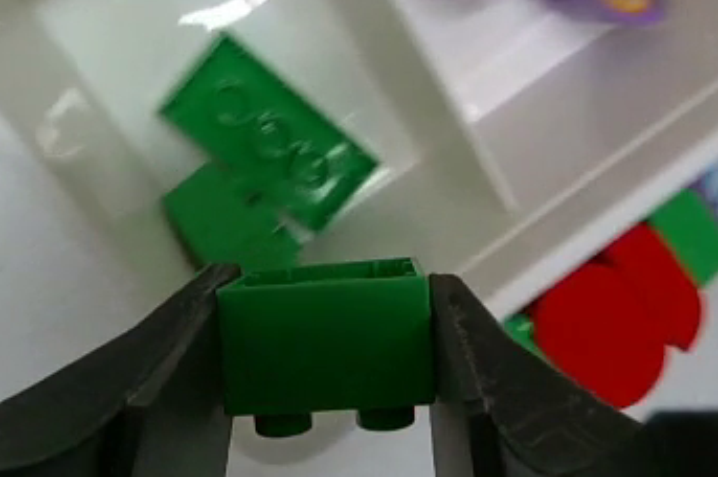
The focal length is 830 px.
For the longest reach from an image edge to the green brick seen at 683,220, should the arm enter from the right or left edge? left
A crop window starts centred on the image; to move it farther from the green brick seen at 683,220, should it slide left or right? left
